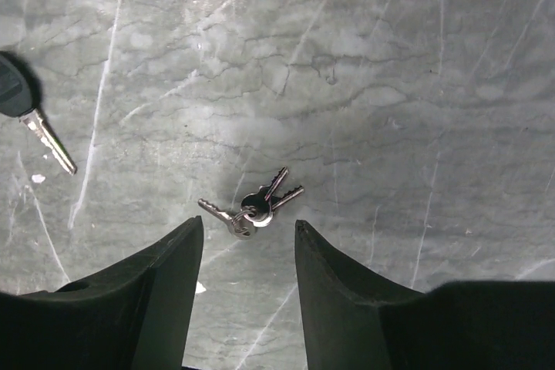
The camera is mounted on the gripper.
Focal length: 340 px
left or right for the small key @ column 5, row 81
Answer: left
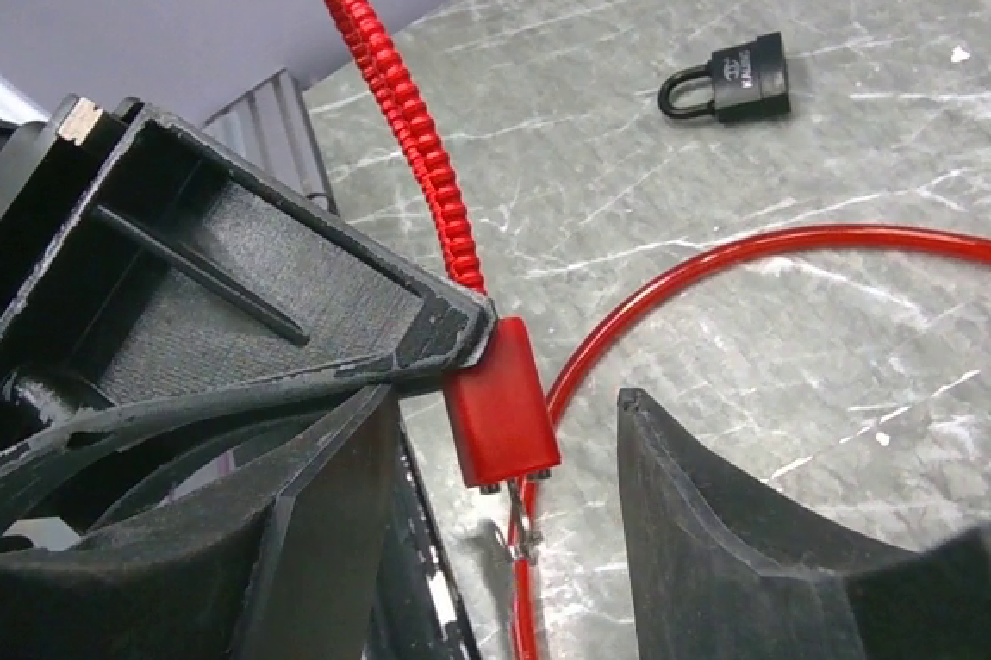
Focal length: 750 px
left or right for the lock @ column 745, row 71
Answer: right
